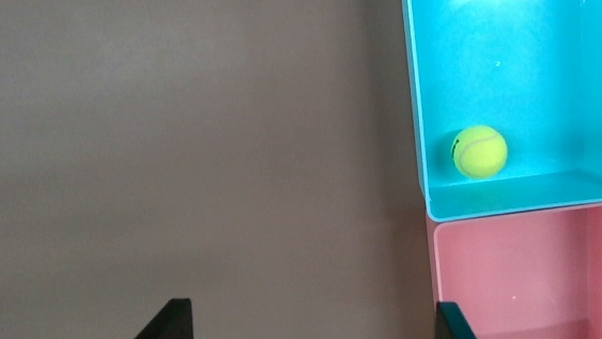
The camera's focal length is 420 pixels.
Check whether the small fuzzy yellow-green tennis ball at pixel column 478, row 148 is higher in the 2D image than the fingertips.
Yes

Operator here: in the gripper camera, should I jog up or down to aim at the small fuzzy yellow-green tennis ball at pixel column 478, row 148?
Up

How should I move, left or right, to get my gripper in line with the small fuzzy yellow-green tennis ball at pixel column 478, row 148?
Right

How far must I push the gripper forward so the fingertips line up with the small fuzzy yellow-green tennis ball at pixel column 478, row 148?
31.8 cm

